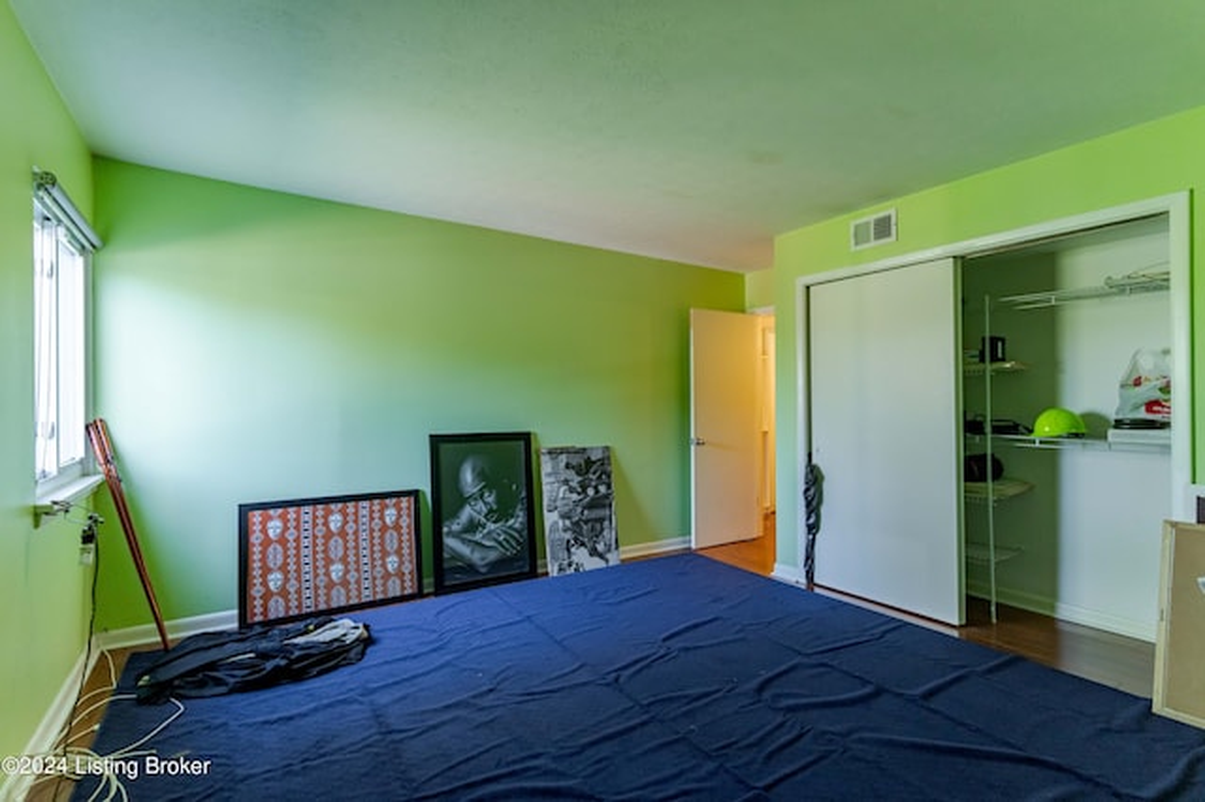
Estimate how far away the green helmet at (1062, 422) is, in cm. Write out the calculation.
Edge pixels: (1033, 424), (1085, 424)
True size: about 28.7 cm
Size in pixels = 1085 - 1033 = 52 px
Focal length: about 570 px
Distance = focal length * true size / size in pixels = 570 * 28.7 / 52 = 314.6 cm
